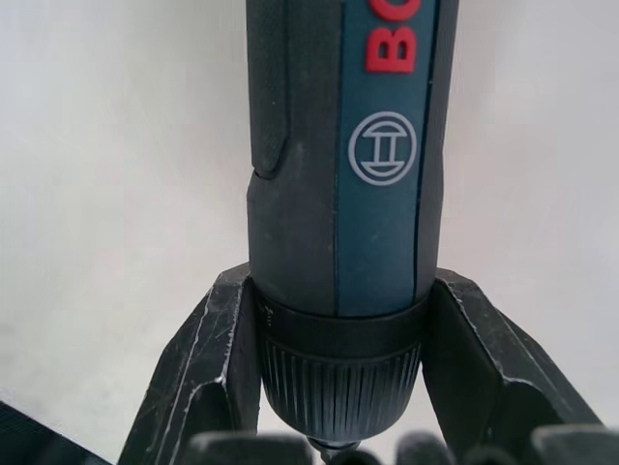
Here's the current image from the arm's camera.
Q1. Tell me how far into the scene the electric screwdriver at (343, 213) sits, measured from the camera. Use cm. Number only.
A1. 6.3

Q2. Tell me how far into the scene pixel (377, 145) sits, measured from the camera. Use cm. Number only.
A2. 6.1

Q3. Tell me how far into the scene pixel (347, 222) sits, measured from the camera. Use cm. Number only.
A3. 6.3

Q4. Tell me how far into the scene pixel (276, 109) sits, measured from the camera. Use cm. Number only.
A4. 6.3

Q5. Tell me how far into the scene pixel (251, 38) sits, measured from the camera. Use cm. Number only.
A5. 6.5

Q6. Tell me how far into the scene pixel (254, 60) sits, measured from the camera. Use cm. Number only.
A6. 6.5

